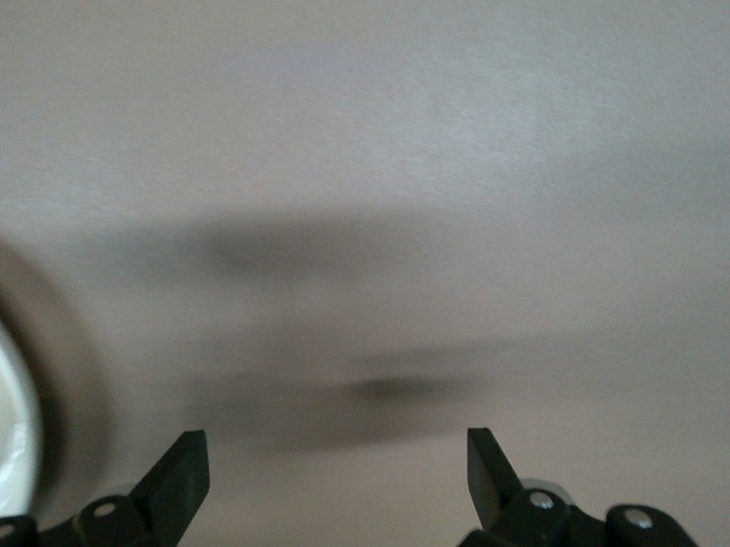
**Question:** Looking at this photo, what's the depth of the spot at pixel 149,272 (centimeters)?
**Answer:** 20

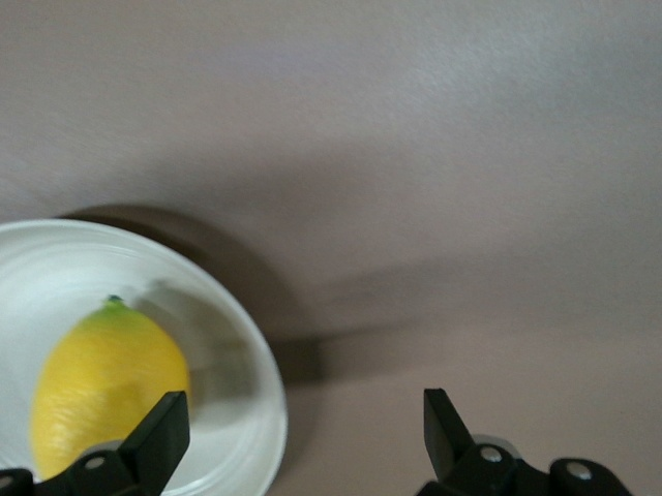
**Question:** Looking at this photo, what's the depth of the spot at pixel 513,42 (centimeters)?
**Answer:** 18

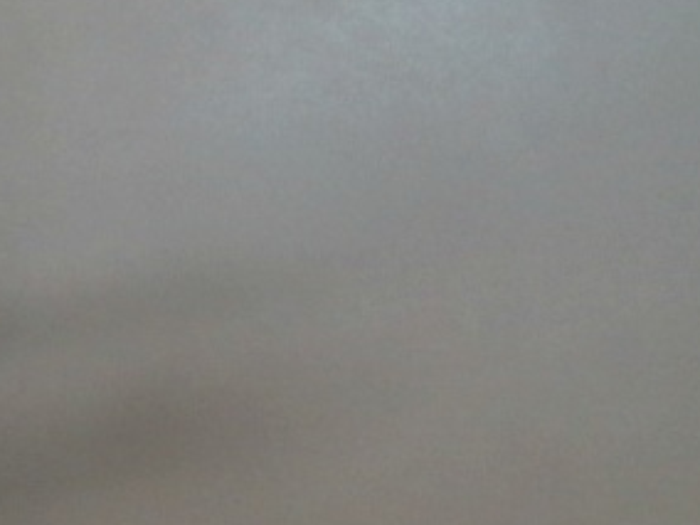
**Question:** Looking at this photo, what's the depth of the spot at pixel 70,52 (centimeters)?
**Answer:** 60

